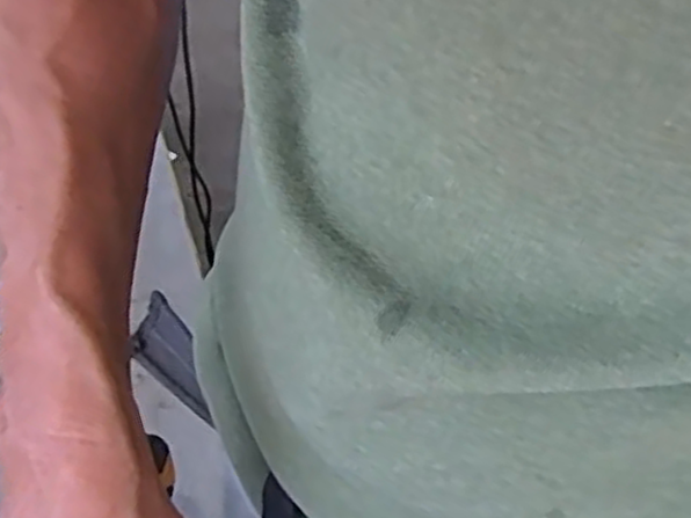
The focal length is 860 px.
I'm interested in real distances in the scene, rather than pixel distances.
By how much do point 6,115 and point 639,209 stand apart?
21.8 cm

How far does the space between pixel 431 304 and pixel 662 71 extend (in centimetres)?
8.3

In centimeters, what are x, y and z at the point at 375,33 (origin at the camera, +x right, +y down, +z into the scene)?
(0.7, -5.4, 21.9)

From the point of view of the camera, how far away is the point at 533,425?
228mm

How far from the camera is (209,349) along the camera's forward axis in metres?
0.386

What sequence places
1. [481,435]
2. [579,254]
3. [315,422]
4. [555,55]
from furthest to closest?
[315,422], [481,435], [579,254], [555,55]

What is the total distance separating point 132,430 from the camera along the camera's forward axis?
0.276 m

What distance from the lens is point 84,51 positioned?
31.4 cm

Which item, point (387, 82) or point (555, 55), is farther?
point (387, 82)

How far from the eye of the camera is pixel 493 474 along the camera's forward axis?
235 millimetres

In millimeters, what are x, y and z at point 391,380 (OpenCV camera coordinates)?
(12, 33, 227)

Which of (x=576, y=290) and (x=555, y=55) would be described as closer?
(x=555, y=55)

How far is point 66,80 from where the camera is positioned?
0.308 m

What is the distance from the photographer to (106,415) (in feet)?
0.889

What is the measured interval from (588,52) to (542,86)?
0.043 feet

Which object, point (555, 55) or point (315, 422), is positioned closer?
point (555, 55)

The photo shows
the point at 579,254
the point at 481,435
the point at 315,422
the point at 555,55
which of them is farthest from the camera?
the point at 315,422

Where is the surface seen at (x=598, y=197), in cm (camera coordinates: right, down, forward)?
(5.6, -1.3, 19.7)

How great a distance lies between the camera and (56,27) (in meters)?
0.314

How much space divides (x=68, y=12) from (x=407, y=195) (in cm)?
15.6

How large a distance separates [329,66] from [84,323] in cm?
11.4

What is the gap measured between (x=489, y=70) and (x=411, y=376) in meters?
0.078

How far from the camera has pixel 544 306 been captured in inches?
8.52
